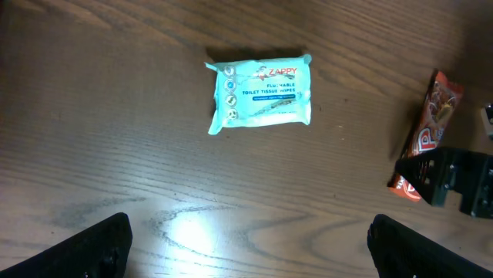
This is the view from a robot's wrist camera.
gripper lateral delta to the orange-red snack packet: 290 mm right
left or right from the gripper to the blue wipes pack: Right
the blue wipes pack along-axis offset from the fingertips: 197 mm
